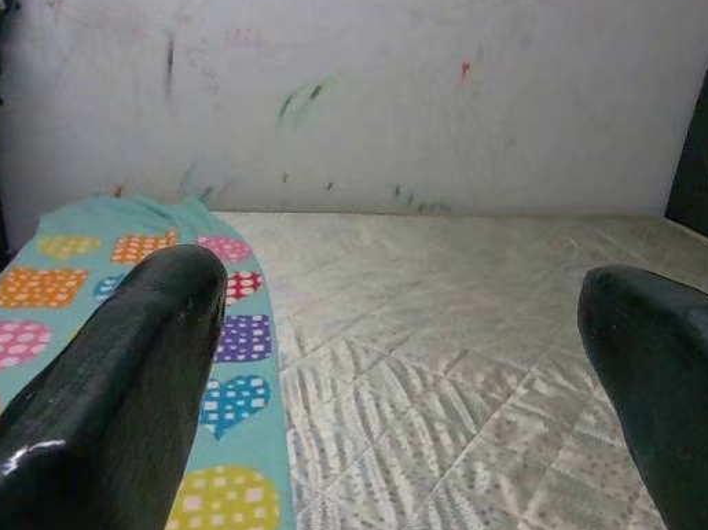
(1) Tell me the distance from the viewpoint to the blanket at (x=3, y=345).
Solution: The depth is 79.8 centimetres.
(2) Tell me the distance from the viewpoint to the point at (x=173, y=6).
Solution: The depth is 123.5 centimetres.
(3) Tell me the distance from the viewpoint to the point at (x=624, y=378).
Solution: The depth is 8.7 centimetres.
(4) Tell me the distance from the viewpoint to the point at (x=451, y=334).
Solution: The depth is 93.4 centimetres.
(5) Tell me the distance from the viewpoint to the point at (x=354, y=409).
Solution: The depth is 73.3 centimetres.
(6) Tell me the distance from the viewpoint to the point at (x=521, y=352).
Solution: The depth is 90.0 centimetres.
